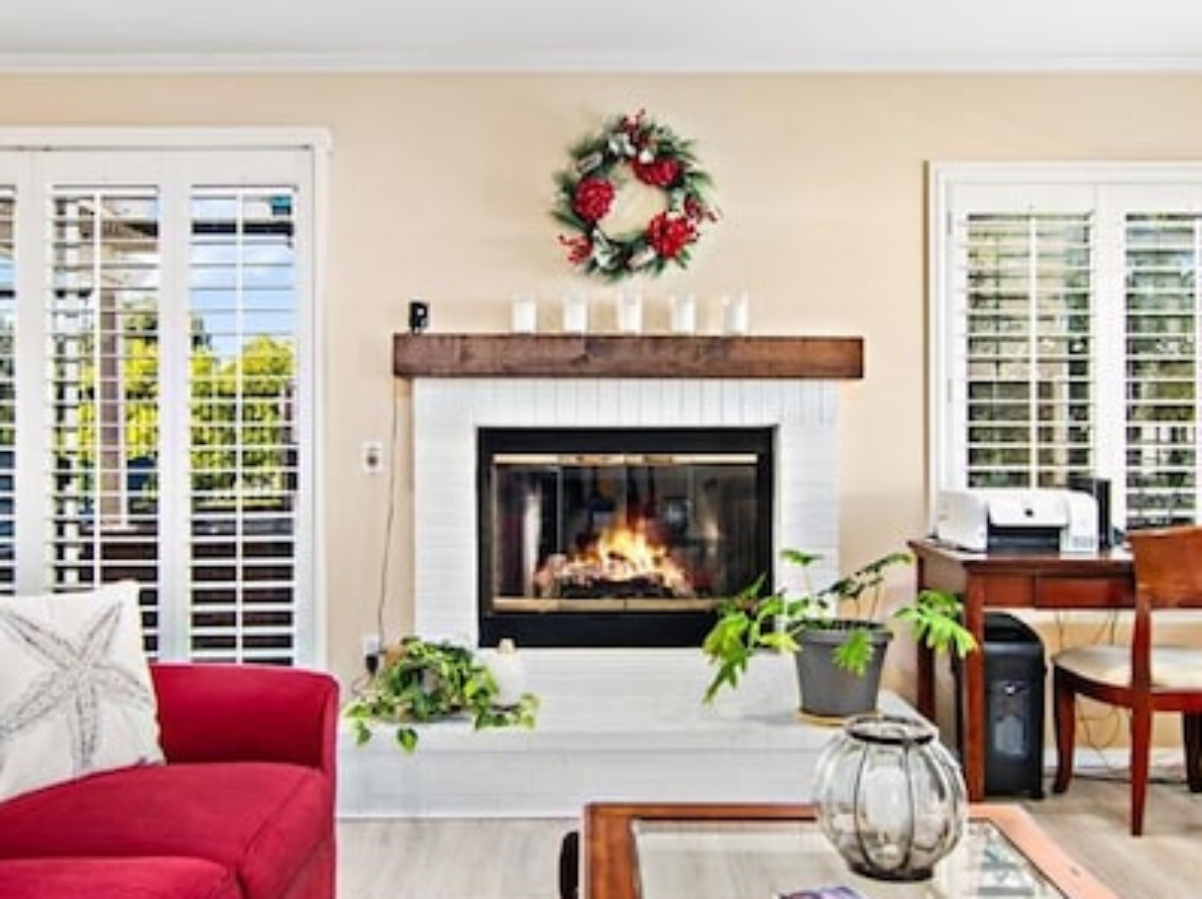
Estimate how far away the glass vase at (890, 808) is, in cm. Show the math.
Edges: (890, 714), (890, 881)
Physical size ~ 27.2 cm
Apparent size = 881 - 714 = 167 px
Focal length ~ 1160 px
Distance = focal length * physical size / apparent size = 1160 * 27.2 / 167 = 188.9 cm
